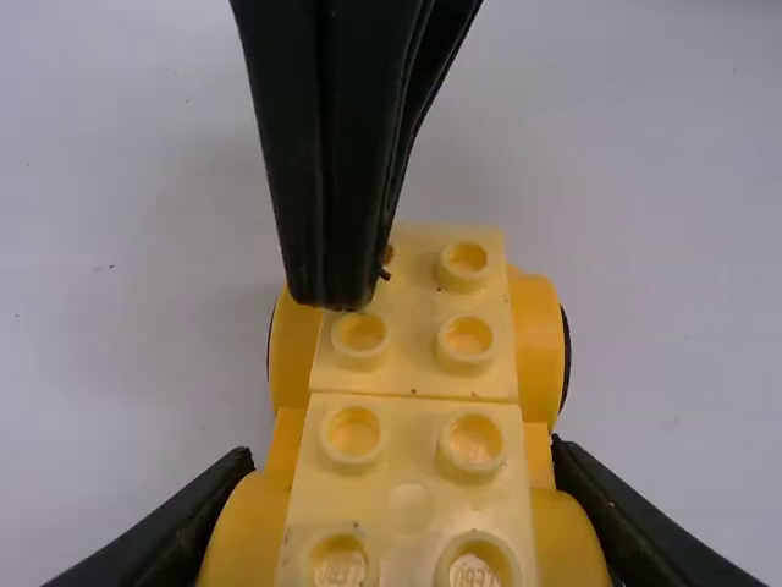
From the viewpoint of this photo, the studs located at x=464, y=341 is 7.7 cm away.
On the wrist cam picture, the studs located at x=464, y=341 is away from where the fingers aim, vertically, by 3.2 cm up.
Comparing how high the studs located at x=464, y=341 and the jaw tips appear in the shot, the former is higher.
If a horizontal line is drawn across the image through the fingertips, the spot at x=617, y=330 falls above it.
